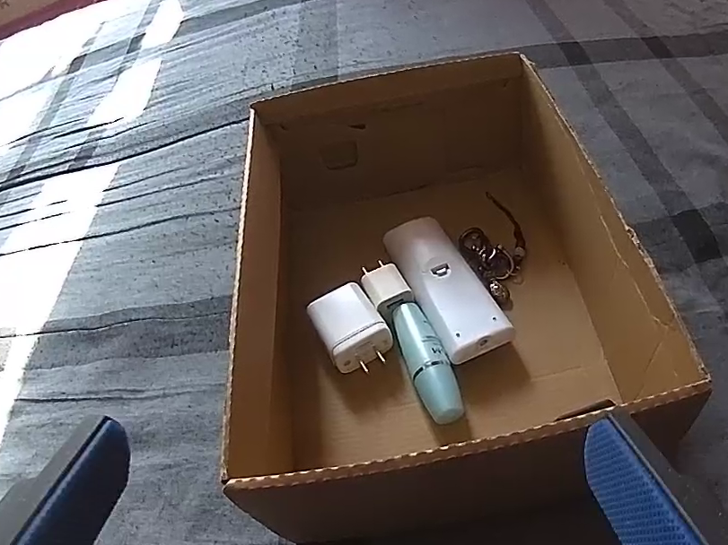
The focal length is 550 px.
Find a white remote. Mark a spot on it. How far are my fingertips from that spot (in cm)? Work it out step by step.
Where the fingertips would meet: pixel (351, 405), depth ≈ 13.1 cm
White remote: pixel (453, 298), depth ≈ 36.4 cm
Ahead = object depth − fingertip depth = 36.4 − 13.1 = 23.3 cm
Right of the fingertips ≈ 6.8 cm
Down from the fingertips ≈ -1.0 cm
Distance = √(ahead² + right² + down²) = √(23.3² + 6.8² + (-1.0)²) = 24.3 cm
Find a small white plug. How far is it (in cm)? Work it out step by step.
Pixel: (349, 323)
Edge pixels: (331, 291), (369, 361)
Apparent size = √((369 − 331)² + (361 − 291)²) = 80 px
Actual size ≈ 5.5 cm
Distance = focal length × actual size / apparent size = 550 × 5.5 / 80 = 37.8 cm
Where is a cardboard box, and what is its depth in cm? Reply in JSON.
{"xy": [324, 453], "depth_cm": 33.6}
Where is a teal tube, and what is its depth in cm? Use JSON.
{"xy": [434, 379], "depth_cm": 32.9}
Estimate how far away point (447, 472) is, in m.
0.218
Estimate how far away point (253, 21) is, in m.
0.768
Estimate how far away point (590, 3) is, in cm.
65.6
